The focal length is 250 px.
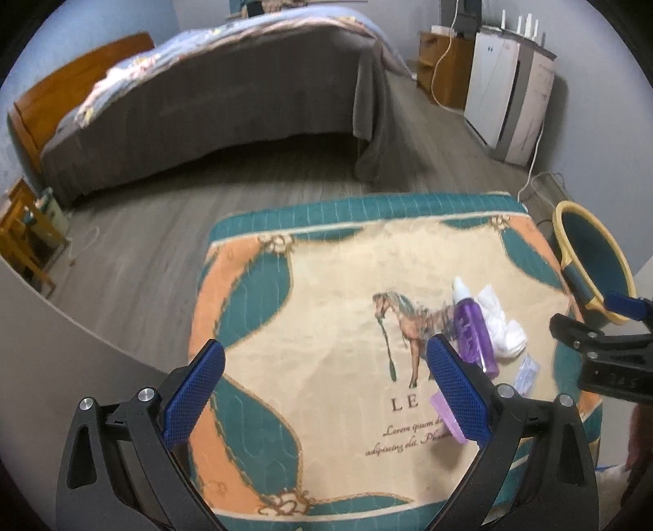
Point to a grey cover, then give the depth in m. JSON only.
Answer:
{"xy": [212, 98], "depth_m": 0.588}

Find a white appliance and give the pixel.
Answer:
(510, 89)

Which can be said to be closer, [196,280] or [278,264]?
[278,264]

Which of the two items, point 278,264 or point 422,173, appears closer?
point 278,264

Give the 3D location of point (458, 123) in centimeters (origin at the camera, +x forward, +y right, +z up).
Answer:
(105.4, 70.5, 78.4)

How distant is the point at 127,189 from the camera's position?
0.90 meters

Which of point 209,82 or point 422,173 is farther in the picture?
point 422,173

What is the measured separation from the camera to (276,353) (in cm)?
24.0

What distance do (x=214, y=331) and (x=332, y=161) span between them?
0.75 m

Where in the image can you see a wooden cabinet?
(443, 65)

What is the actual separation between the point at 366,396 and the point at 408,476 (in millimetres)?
94

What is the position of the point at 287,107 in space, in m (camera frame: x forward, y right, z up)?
(0.612, -0.115, 0.469)

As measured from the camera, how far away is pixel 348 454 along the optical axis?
7.05 inches

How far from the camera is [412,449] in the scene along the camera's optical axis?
0.17 m

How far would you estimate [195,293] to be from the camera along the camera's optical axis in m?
0.56

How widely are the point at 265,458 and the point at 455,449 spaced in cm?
17.7

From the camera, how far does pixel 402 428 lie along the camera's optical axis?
18.9 cm

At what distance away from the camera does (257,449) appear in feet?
0.60

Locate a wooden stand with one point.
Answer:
(25,242)

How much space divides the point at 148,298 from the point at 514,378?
0.78 m

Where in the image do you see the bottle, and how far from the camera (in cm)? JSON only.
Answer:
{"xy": [474, 331], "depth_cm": 20.7}

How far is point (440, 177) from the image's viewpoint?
763mm
